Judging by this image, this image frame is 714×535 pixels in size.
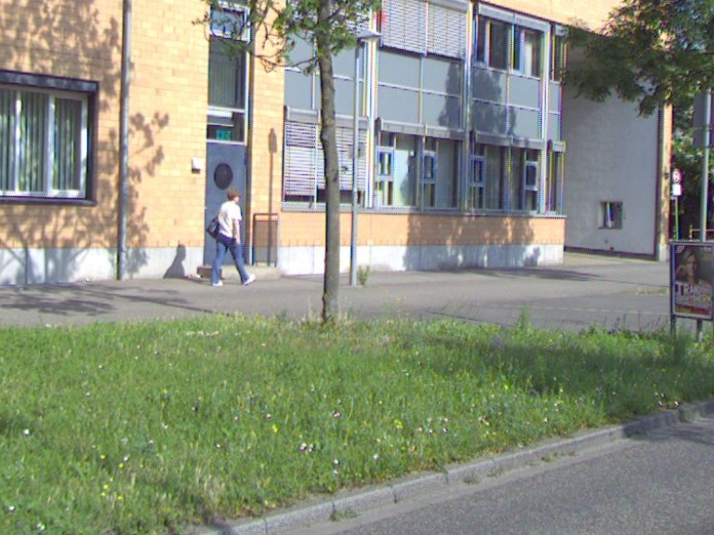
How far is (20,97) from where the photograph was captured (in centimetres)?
1616

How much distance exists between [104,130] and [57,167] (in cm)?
113

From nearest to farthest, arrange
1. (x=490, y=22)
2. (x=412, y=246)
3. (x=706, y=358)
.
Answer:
(x=706, y=358) → (x=412, y=246) → (x=490, y=22)

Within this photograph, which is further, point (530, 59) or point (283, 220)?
point (530, 59)

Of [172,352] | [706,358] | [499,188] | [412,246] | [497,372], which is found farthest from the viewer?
[499,188]

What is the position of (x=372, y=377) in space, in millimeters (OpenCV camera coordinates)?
(112, 885, 8705)

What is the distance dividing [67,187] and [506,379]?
10741 mm

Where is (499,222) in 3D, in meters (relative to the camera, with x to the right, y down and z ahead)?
(3.57, -1.11, 26.75)

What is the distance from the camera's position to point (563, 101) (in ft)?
95.6

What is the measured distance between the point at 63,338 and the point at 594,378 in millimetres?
4867

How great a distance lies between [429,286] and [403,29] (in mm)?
7359

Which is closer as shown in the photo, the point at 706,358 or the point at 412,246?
the point at 706,358

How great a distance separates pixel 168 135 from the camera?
718 inches

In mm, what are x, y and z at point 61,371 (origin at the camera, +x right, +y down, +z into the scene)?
(-2488, 845, 8368)

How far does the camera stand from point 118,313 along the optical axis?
12.6 m

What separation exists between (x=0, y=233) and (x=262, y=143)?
609cm

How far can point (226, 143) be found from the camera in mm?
19509

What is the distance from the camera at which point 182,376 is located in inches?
333

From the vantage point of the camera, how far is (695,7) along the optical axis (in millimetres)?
19495

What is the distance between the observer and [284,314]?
13121 millimetres

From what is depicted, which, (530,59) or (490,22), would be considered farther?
(490,22)

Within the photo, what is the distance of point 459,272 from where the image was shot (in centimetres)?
2277

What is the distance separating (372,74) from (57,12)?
837cm
